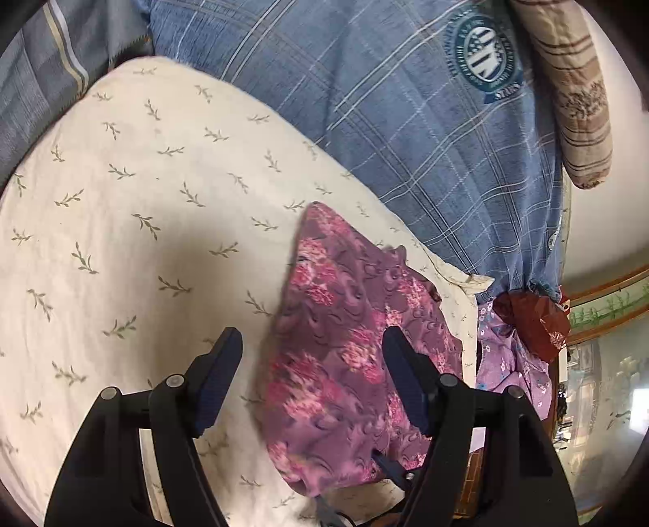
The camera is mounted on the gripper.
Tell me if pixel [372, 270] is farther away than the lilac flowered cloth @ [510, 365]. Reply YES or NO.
NO
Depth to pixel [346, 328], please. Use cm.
about 20.2 centimetres
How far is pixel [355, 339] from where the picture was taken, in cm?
about 20.5 centimetres
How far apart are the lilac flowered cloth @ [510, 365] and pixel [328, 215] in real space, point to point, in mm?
about 697 millimetres
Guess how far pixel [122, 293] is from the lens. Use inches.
about 5.0 inches
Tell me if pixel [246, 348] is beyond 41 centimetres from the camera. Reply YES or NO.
NO
